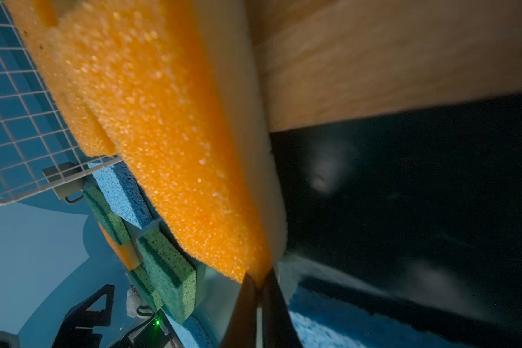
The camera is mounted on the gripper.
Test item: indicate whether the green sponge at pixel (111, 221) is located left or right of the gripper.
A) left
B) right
A)

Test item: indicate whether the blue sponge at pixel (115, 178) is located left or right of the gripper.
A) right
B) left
B)

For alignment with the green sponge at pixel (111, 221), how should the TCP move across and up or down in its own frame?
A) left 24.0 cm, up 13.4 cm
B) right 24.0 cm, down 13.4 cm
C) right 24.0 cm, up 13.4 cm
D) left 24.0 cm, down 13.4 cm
D)

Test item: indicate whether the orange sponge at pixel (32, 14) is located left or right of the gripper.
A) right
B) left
B)

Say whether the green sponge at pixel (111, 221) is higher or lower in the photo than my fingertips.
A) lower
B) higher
B)

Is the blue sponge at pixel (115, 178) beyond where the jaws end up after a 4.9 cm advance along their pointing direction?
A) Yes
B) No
A)

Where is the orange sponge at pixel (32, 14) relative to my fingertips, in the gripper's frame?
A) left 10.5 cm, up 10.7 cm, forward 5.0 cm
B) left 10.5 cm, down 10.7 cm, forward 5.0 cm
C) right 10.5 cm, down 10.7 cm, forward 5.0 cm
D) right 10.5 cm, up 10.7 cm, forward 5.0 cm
A)

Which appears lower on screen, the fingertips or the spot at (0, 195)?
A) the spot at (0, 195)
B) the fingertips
B)

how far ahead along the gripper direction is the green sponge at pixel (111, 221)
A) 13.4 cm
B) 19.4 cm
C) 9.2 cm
B)

